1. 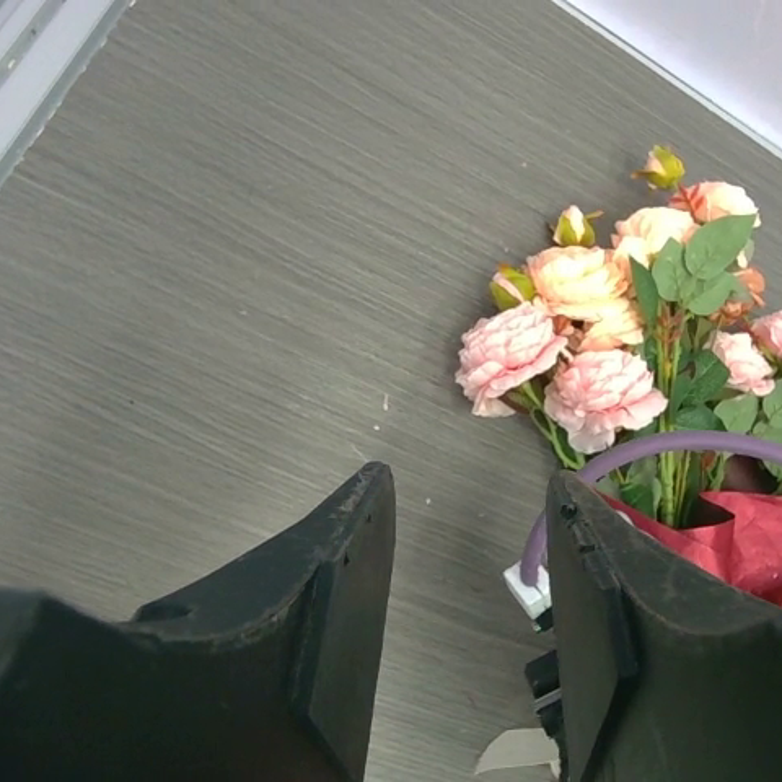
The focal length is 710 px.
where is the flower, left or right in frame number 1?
Right

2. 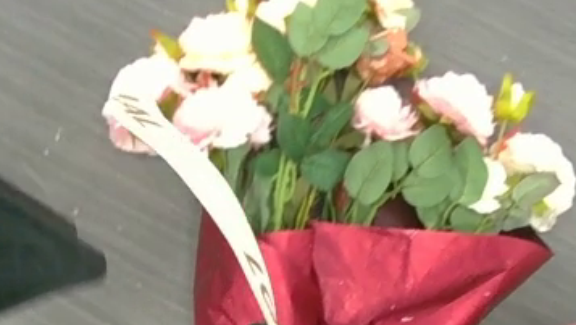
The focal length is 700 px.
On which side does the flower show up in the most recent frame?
Right

